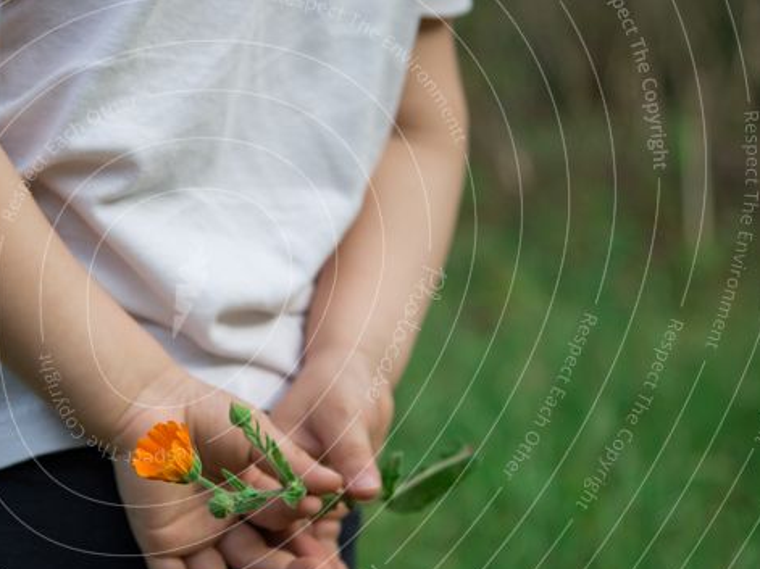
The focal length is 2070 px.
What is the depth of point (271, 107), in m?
0.89
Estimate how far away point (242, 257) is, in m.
0.87
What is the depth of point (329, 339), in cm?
91.5
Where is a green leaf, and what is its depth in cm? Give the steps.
Position in the image: (423, 479)
Edges: (386, 495), (475, 456)
Size in the image = sqrt((475 - 386)^2 + (495 - 456)^2) = 97 px
Physical size ≈ 4.4 cm
Depth = focal length * physical size / size in the image = 2070 * 4.4 / 97 = 93.9 cm
